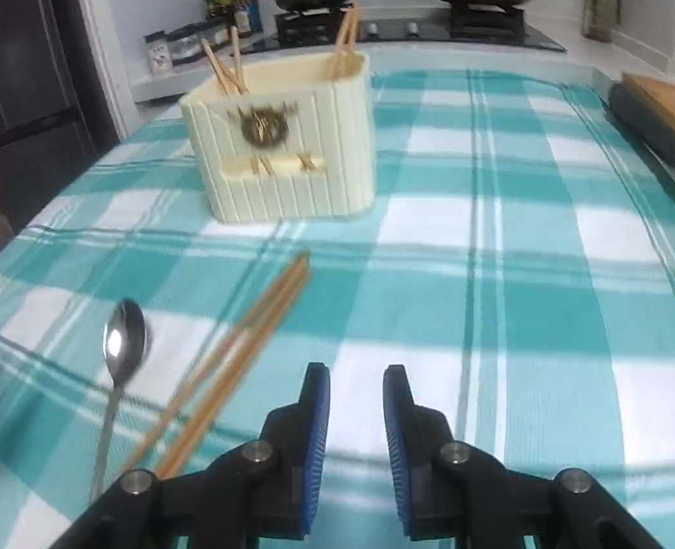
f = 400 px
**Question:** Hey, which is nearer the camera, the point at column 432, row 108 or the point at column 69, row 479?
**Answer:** The point at column 69, row 479

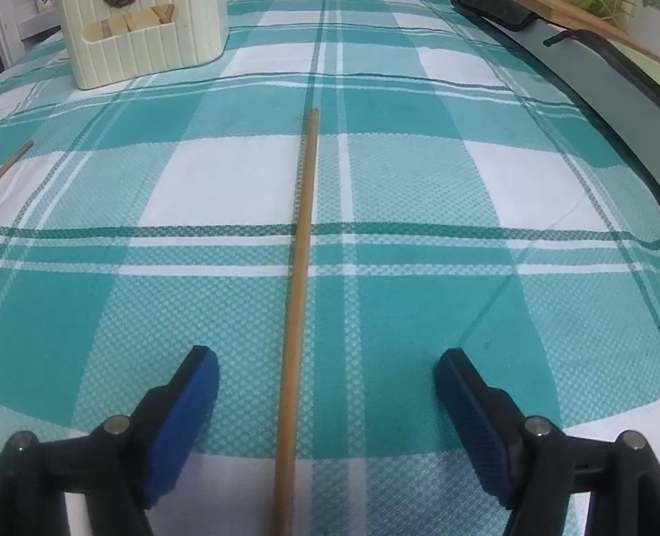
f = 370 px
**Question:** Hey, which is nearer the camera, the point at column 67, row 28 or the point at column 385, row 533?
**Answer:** The point at column 385, row 533

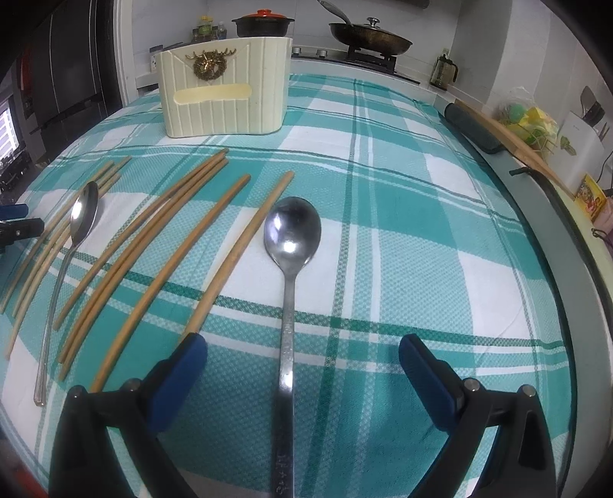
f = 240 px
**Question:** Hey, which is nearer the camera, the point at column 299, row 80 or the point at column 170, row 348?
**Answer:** The point at column 170, row 348

